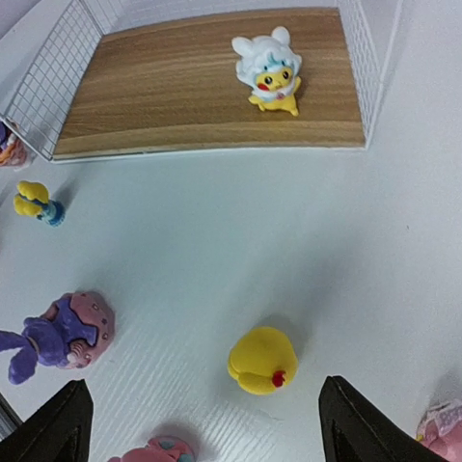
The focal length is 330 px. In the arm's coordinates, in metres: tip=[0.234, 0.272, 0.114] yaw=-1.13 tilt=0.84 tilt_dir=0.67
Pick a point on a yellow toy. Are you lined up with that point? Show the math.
Yellow toy: at (262, 363)
Spot straight below the gripper: (239, 378)
Gap right in the image ≈ 0.012 m
Gap up in the image ≈ 0.007 m
Image right, in the arm's axes = (cos(yaw), sin(yaw)) = (cos(-1.13), sin(-1.13)) = (0.427, -0.904)
Image up, in the arm's axes = (-sin(yaw), cos(yaw)) = (0.904, 0.427)
Move = gap right · image right + gap up · image up = 0.012 · (0.427, -0.904) + 0.007 · (0.904, 0.427) = (0.011, -0.008) m
Target = tip + move = (0.234, 0.272) + (0.011, -0.008) = (0.245, 0.264) m
Distance to move = √(0.011² + (-0.008)²) = 0.014 m
Lined up (within 0.02 m)? 0.014 < 0.02, so yes
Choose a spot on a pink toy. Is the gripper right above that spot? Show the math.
Pink toy: at (457, 430)
Spot straight below the gripper: (239, 378)
Gap right in the image ≈ 0.120 m
Gap up in the image ≈ -0.044 m
Image right, in the arm's axes = (cos(yaw), sin(yaw)) = (cos(-1.13), sin(-1.13)) = (0.427, -0.904)
Image up, in the arm's axes = (-sin(yaw), cos(yaw)) = (0.904, 0.427)
Move = gap right · image right + gap up · image up = 0.120 · (0.427, -0.904) + (-0.044) · (0.904, 0.427) = (0.011, -0.127) m
Target = tip + move = (0.234, 0.272) + (0.011, -0.127) = (0.245, 0.145) m
Distance to move = √(0.011² + (-0.127)²) = 0.127 m
Lined up (within 0.02 m)? 0.127 ≥ 0.02, so no
